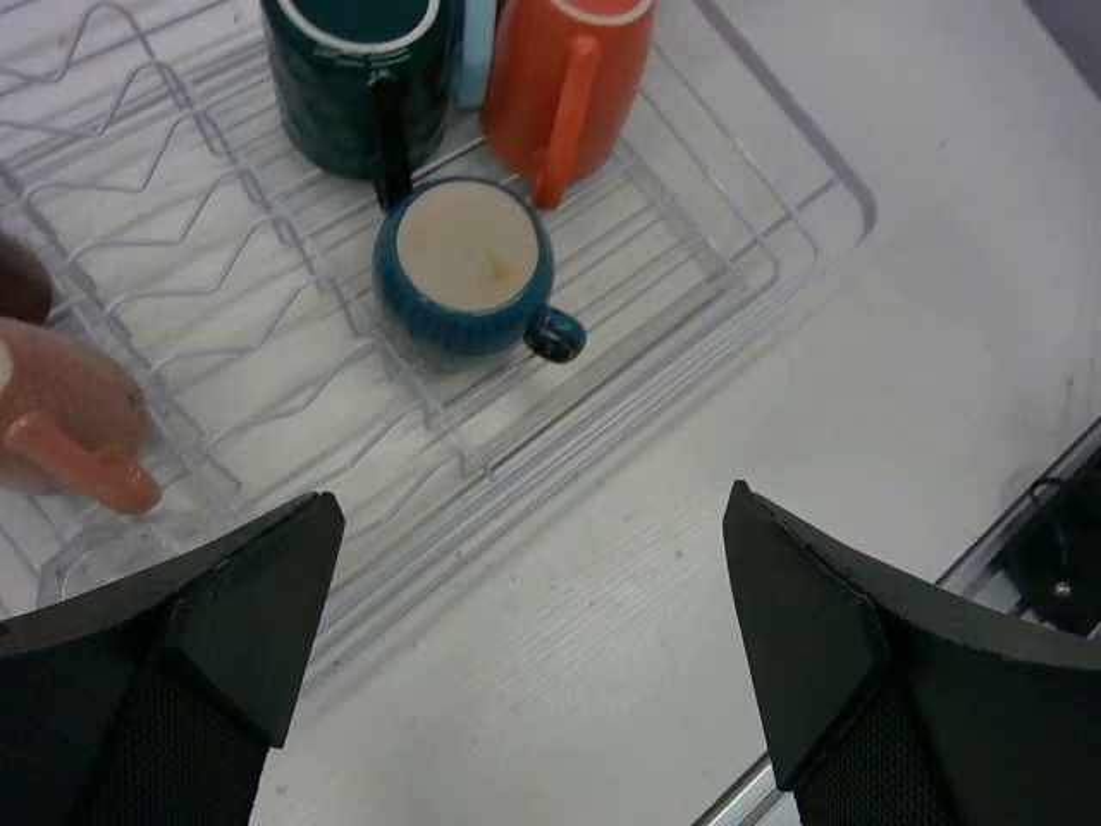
How wide does the navy mug at (465, 257) measure? -> 8.0 centimeters
Quick one: depth of the pinkish mug at (74, 420)? -> 25.2 centimeters
